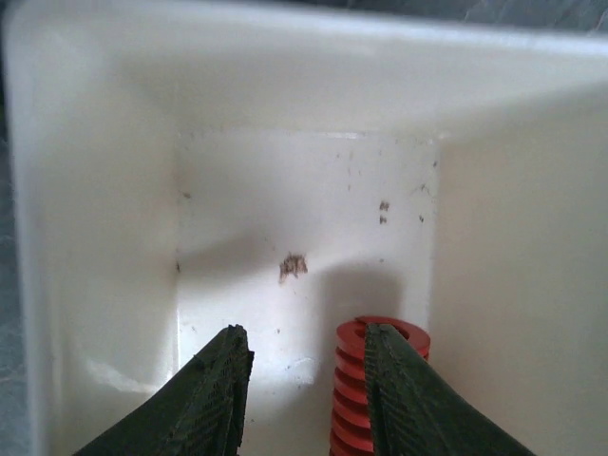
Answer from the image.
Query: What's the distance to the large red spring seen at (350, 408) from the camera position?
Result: The depth is 10.9 cm.
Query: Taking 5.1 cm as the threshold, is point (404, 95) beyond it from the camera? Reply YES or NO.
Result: YES
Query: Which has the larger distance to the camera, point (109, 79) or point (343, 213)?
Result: Point (343, 213), it's more distant.
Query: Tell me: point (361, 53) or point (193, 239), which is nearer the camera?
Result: Point (361, 53) is closer.
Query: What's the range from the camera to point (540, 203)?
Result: Maybe 8.7 cm.
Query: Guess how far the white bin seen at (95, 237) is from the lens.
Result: It's 7.0 cm away.
